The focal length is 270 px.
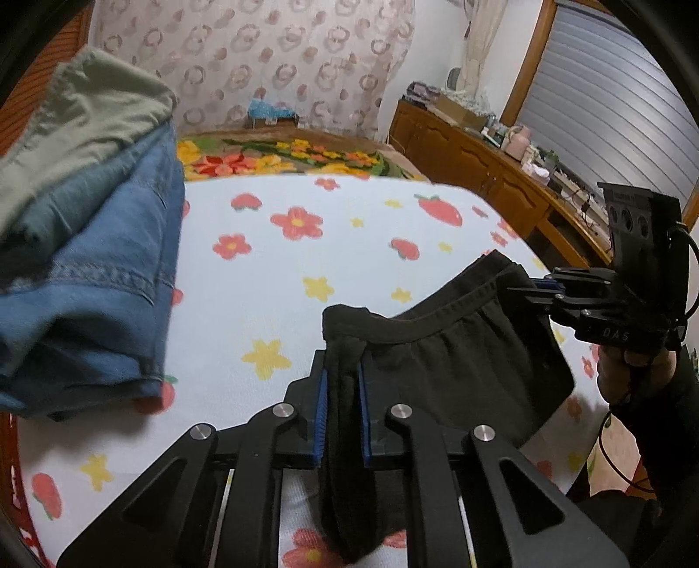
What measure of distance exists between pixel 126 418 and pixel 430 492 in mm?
172

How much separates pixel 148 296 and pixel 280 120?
6.083 ft

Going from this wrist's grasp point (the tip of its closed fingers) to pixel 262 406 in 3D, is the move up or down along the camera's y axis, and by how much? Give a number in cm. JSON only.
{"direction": "down", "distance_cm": 3.4}

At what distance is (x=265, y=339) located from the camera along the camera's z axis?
0.179m

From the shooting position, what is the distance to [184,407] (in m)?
0.133

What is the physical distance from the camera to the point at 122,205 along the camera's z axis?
113 millimetres

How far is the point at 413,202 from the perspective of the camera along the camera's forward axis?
0.363 meters

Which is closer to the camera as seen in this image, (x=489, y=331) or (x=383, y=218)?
(x=489, y=331)

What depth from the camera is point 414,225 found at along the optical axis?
12.65 inches

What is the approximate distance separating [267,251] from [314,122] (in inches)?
76.75

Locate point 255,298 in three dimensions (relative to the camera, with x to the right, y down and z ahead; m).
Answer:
(-0.067, 0.004, 0.199)

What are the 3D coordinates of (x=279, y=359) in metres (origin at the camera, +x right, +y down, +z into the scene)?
(-0.042, 0.044, 0.172)

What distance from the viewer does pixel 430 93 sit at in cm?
152.5

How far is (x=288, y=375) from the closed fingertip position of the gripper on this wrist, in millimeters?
53

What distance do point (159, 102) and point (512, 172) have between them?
1549 mm

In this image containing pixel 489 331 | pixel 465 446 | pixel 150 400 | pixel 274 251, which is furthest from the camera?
pixel 274 251

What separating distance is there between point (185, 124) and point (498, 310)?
2.126 meters

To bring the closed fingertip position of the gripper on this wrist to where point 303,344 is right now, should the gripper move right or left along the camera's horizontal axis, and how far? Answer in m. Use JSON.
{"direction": "left", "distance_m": 0.027}

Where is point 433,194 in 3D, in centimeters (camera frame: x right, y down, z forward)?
(14.8, -16.0, 40.1)

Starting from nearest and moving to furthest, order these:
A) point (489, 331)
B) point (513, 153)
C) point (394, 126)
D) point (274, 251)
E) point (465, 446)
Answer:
point (465, 446), point (489, 331), point (274, 251), point (513, 153), point (394, 126)

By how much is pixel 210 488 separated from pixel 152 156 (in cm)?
22.0

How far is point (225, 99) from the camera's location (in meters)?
1.393

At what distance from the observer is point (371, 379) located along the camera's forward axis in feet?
0.297

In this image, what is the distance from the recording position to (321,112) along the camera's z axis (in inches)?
66.22

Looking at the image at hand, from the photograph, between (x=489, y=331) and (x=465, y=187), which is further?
(x=465, y=187)

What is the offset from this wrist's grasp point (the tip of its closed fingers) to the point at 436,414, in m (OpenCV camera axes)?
(0.054, 0.036, 0.007)

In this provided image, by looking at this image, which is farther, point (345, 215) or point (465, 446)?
point (345, 215)
